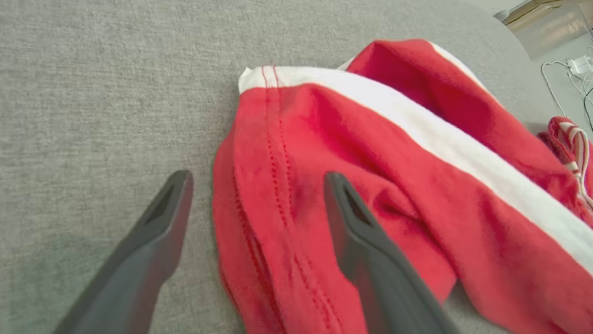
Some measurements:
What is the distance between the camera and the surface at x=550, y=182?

6.9 inches.

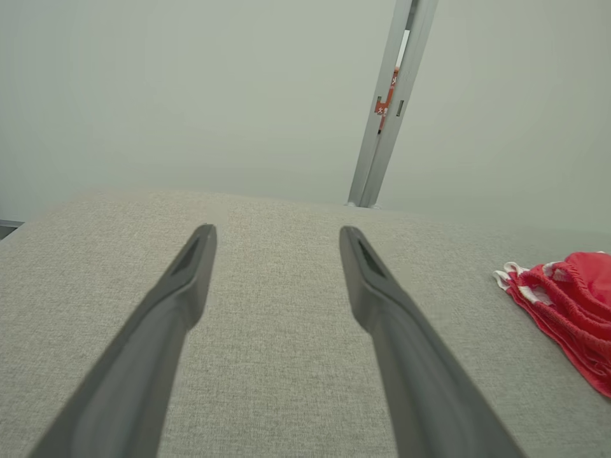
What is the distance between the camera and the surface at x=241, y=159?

29.1 inches.

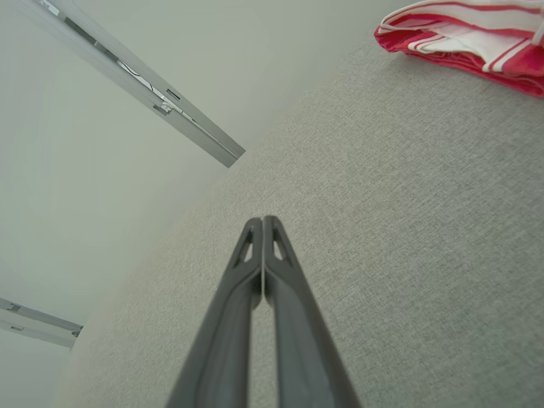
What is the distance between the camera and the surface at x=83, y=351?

19.5 inches.

